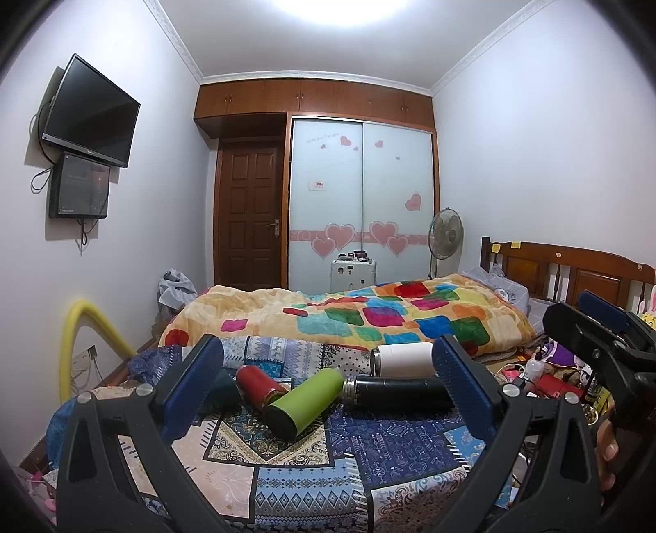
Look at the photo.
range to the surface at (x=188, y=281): 179 cm
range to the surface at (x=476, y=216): 180 cm
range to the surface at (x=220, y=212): 278 cm
